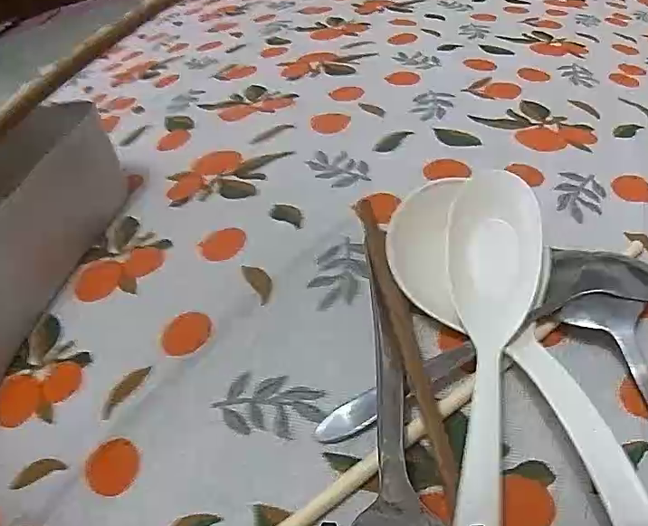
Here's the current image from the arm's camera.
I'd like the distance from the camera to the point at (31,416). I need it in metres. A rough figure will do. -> 0.19 metres
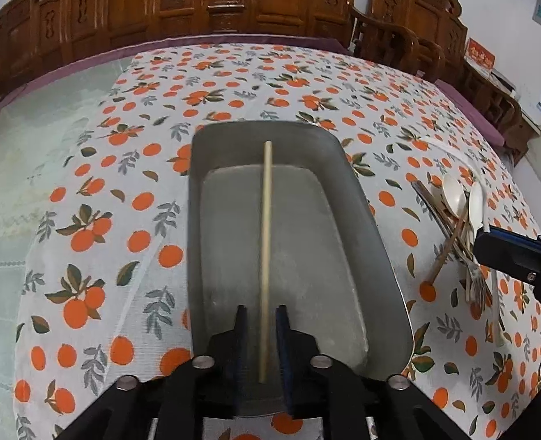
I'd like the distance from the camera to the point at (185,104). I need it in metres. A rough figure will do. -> 0.31 metres
